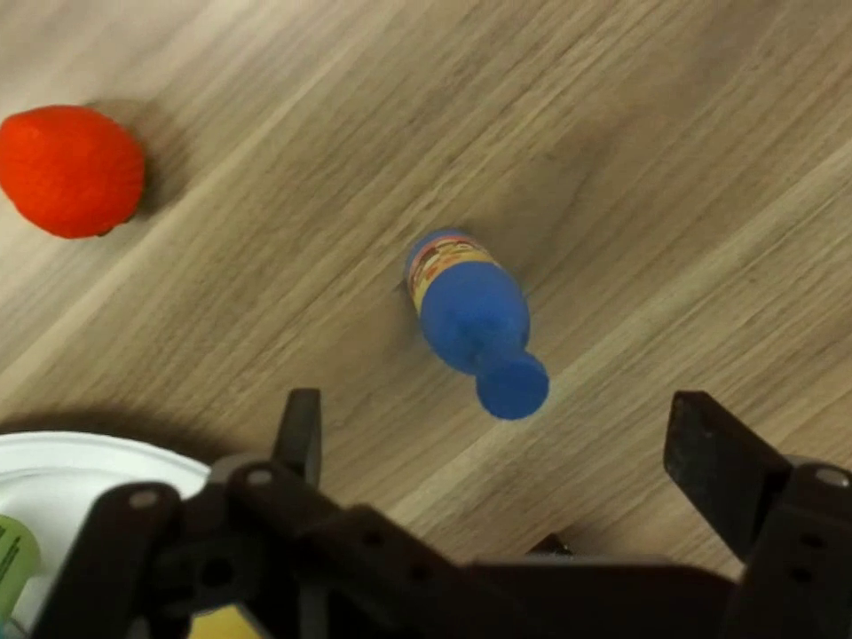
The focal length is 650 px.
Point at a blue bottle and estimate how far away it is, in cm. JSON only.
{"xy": [467, 298], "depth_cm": 18.7}
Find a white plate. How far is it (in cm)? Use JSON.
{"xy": [26, 476], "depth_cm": 26.8}
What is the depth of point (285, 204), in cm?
24.7
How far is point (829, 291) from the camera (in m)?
0.269
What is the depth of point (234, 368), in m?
0.269
